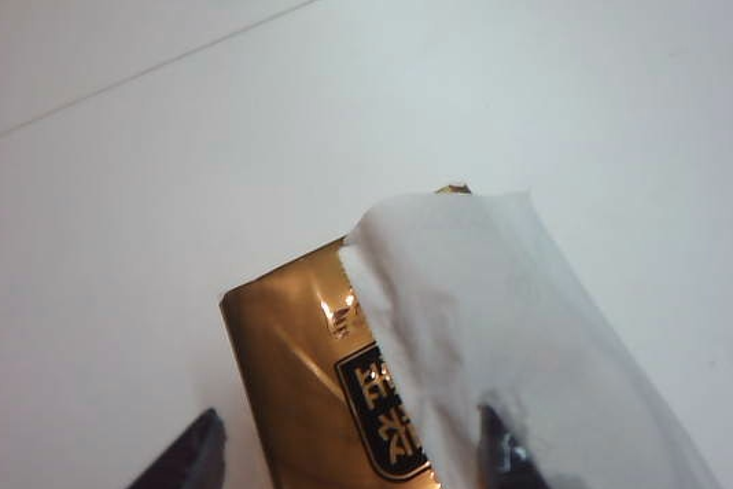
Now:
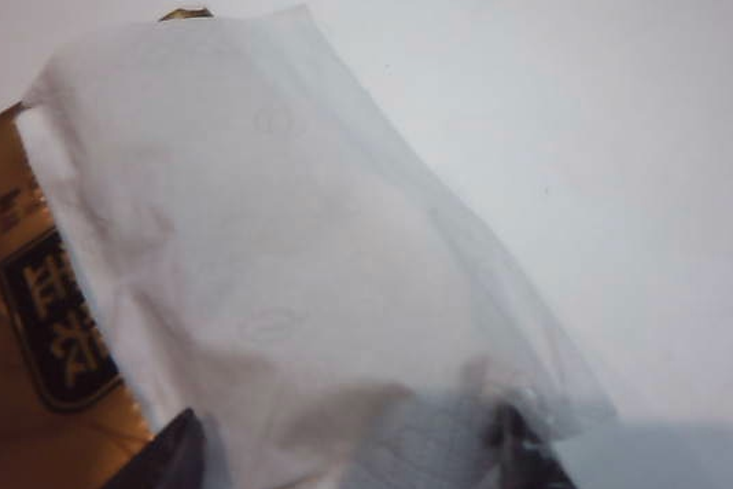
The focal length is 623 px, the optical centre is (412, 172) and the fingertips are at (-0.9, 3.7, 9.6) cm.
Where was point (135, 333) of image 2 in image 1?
[435, 434]
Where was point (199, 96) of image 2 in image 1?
[471, 260]
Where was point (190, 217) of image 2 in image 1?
[473, 354]
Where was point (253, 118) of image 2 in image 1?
[507, 282]
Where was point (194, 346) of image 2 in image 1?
[478, 453]
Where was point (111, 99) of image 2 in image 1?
[415, 255]
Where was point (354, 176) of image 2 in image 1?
[583, 342]
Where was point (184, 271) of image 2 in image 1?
[470, 393]
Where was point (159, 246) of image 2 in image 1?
[452, 371]
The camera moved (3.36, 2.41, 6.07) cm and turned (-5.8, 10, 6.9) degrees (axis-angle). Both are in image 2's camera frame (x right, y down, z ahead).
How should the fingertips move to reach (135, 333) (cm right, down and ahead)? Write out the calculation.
In image 1: (435, 434)
Lens distortion: small
Without the rotation = (435, 434) rotated by (5.8, -10, -6.9) degrees = (354, 366)
Disparity in x = 354 − 135 = 219 px
Pixels from centre = 354 − 412 = -58 px
Depth = (focal length × move right − pixels from centre × move ahead) ÷ disparity = (623 × 3.36 − (-58) × 6.07) ÷ 219 = (2093.28 − (-352.06)) ÷ 219 = 2445.34 ÷ 219 = 11.2 cm
Right of the camera = (x − centre x) × depth ÷ focal length = (135 − 412) × 11.2 ÷ 623 = -5.0 cm
Down from the camera = (y − centre y) × depth ÷ focal length = (333 − 172) × 11.2 ÷ 623 = 2.9 cm
From the fingertips = (right, down, depth) − fingertips = (-5.0, 2.9, 11.2) − (-0.9, 3.7, 9.6) = (-4.1, -0.8, 1.6) cm
Would the fingertips close on that exact spot? no
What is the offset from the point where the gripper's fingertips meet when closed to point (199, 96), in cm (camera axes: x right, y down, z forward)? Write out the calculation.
In image 1: (471, 260)
Lens distortion: small
Without the rotation = (471, 260) rotated by (5.8, -10, -6.9) degrees = (368, 195)
Disparity in x = 368 − 199 = 169 px
Pixels from centre = 368 − 412 = -44 px
Depth = (focal length × move right − pixels from centre × move ahead) ÷ disparity = (623 × 3.36 − (-44) × 6.07) ÷ 169 = (2093.28 − (-267.08)) ÷ 169 = 2360.36 ÷ 169 = 14.0 cm
Right of the camera = (x − centre x) × depth ÷ focal length = (199 − 412) × 14.0 ÷ 623 = -4.8 cm
Down from the camera = (y − centre y) × depth ÷ focal length = (96 − 172) × 14.0 ÷ 623 = -1.7 cm
From the fingertips = (right, down, depth) − fingertips = (-4.8, -1.7, 14.0) − (-0.9, 3.7, 9.6) = (-3.9, -5.4, 4.4) cm
Would the fingertips close on that exact spot? no
